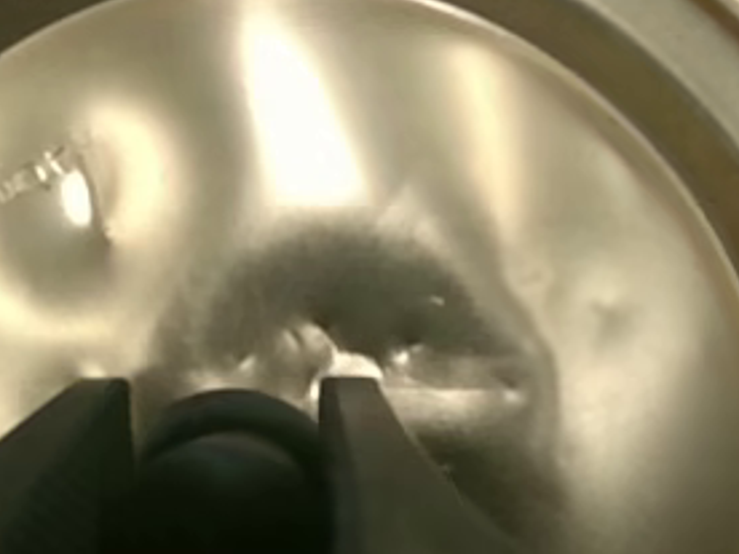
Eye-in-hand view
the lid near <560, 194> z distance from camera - 0.137 m.
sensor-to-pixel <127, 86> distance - 0.139 m.
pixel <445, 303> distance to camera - 0.138 m.
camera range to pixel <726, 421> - 0.137 m.
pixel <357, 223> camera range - 0.138 m.
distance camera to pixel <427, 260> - 0.138 m.
